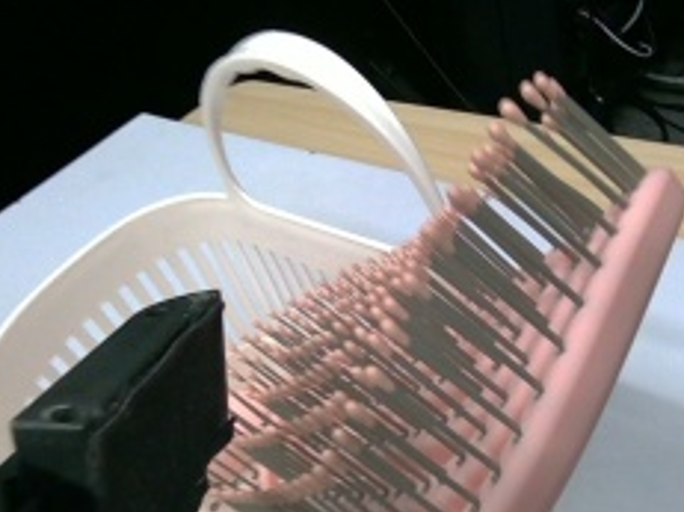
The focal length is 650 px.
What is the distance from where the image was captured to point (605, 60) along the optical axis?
1.369 m

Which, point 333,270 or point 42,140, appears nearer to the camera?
point 333,270

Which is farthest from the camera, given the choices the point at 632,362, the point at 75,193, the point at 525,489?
the point at 75,193

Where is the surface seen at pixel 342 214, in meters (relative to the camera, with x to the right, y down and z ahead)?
(0.001, -0.023, 0.357)

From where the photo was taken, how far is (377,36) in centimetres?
135.0

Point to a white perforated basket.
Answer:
(60, 324)

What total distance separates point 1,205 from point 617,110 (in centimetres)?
127.0

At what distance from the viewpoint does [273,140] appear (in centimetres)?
48.8

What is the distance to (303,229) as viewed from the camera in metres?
0.196

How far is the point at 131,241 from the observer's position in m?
0.227

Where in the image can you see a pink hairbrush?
(552, 353)

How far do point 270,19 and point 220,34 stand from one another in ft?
0.387

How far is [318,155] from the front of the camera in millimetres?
413

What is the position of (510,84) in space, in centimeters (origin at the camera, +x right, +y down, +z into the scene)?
(34.9, -35.3, 130.7)

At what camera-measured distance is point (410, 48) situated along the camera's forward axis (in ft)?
4.392

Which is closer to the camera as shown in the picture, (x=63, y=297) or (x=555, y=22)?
(x=63, y=297)

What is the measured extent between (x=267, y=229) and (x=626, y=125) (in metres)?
1.463

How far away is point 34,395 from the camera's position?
0.201 metres

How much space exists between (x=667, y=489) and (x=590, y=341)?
0.512 feet
